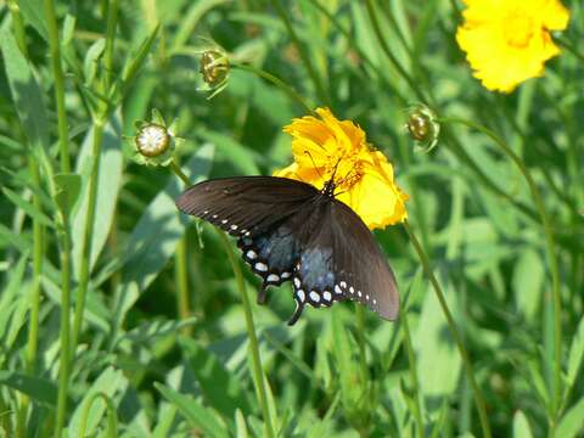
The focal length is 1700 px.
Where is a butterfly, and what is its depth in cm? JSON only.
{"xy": [298, 240], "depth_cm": 60.7}
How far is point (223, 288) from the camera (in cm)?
88.0
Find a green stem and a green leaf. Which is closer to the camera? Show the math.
Green stem: pixel (548, 248), depth ≈ 61.1 cm
Green leaf: pixel (158, 232), depth ≈ 73.4 cm
Comparison: 61.1 < 73.4
Closer to the camera: green stem
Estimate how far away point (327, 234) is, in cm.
59.8
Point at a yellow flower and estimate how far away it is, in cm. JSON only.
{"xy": [346, 167], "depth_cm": 65.0}
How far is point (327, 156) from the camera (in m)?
0.65
